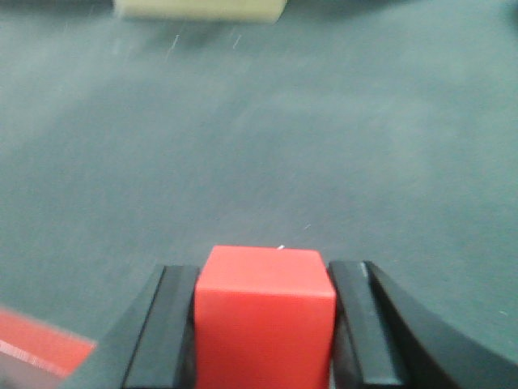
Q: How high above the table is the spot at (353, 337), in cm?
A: Its height is 25.1 cm.
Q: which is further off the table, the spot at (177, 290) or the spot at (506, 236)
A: It's the spot at (177, 290).
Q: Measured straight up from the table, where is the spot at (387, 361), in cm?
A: It's 25.3 cm up.
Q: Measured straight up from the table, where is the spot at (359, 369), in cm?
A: It's 25.3 cm up.
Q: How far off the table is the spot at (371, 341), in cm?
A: It's 25.1 cm up.
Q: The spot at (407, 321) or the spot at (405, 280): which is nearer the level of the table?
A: It's the spot at (405, 280).
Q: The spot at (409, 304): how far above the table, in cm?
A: It's 25.1 cm up.
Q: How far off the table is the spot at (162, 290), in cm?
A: It's 25.0 cm up.
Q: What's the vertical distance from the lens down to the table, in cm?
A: It's 33.3 cm up.
